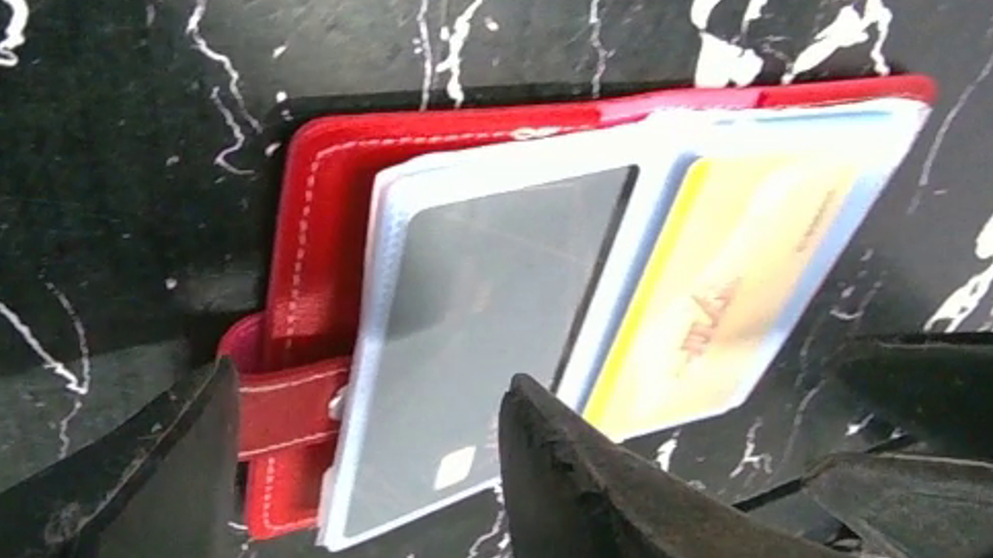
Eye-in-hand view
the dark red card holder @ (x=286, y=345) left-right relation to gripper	Left.
